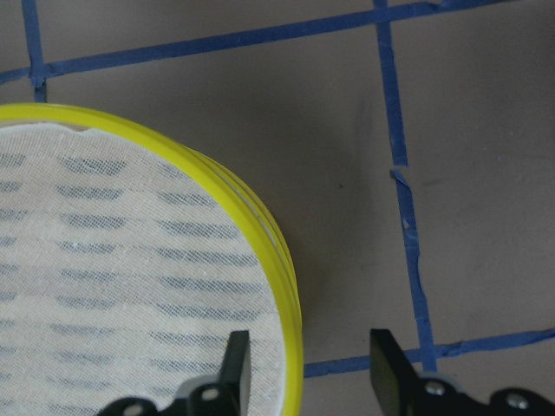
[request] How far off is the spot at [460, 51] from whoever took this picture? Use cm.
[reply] Seen from the camera, the spot at [460, 51] lies at a depth of 27.5 centimeters.
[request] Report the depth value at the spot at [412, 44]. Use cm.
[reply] Measured from the camera, the spot at [412, 44] is 27.5 centimeters away.
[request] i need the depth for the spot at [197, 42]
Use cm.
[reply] The photo places the spot at [197, 42] at a depth of 27.8 centimeters.
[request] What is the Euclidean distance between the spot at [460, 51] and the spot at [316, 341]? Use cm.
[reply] The Euclidean distance from the spot at [460, 51] to the spot at [316, 341] measures 22.5 centimeters.
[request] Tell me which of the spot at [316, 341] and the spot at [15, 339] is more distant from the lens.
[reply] As for the spot at [316, 341] and the spot at [15, 339], the farther away is the spot at [316, 341].
